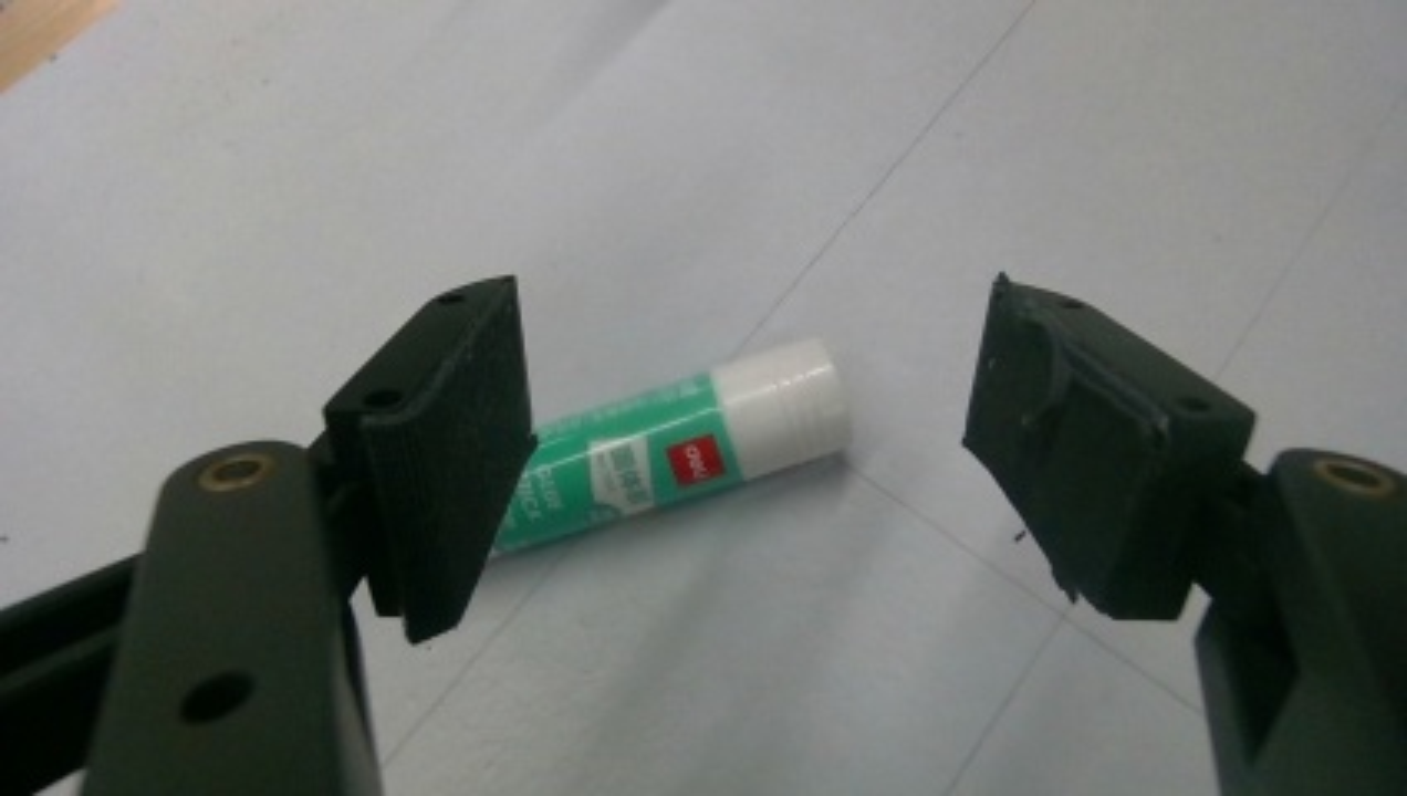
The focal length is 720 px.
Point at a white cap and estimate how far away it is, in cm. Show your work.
Position in the image: (778, 389)
Edges: (729, 424), (840, 389)
Apparent span = √((840 − 729)² + (424 − 389)²) = 116 px
Physical span ≈ 2.5 cm
Distance = focal length × physical span ÷ apparent span = 720 × 2.5 ÷ 116 = 15.5 cm
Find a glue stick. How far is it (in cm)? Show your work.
Position in the image: (652, 452)
Edges: (644, 395), (678, 499)
Apparent span = √((678 − 644)² + (499 − 395)²) = 109 px
Physical span ≈ 2.4 cm
Distance = focal length × physical span ÷ apparent span = 720 × 2.4 ÷ 109 = 15.9 cm
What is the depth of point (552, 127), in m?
0.22
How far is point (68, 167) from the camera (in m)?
0.25
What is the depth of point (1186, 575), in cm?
7.9
